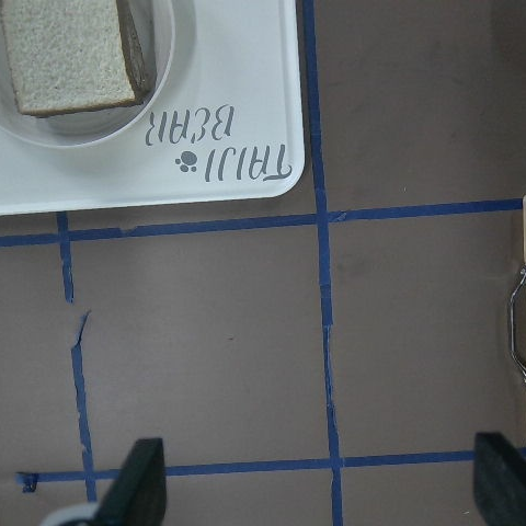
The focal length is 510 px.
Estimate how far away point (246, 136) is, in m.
0.467
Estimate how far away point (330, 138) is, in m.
0.467
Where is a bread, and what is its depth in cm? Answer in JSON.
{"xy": [75, 52], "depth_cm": 42.5}
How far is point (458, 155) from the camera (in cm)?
46.5
